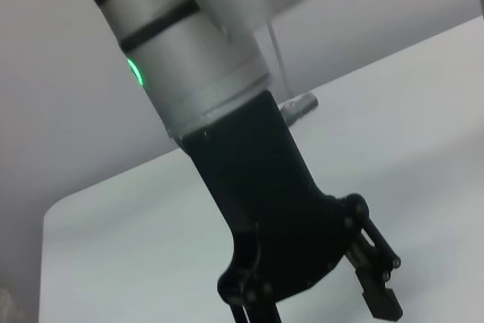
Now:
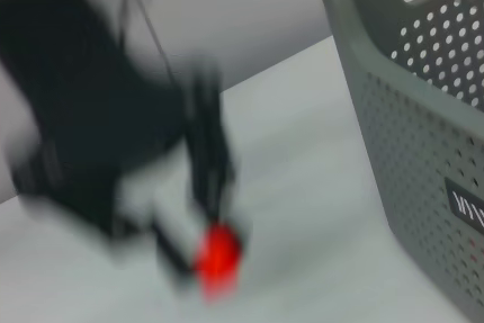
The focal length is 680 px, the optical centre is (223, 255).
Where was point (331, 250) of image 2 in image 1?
[450, 264]
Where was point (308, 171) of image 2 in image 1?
[426, 175]
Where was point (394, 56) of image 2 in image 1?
out of view
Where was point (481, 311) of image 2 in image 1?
out of view
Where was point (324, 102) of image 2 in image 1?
[445, 101]
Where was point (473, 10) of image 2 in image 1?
out of view
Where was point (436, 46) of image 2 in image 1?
out of view
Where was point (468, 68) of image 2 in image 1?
out of view
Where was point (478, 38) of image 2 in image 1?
out of view
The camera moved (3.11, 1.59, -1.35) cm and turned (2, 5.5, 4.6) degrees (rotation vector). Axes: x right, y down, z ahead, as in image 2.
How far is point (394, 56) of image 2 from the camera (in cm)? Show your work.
Match in image 1: out of view, so can't triangulate
Depth: about 43.6 cm
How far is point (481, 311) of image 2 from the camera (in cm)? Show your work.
Match in image 1: out of view, so can't triangulate
Depth: about 35.4 cm
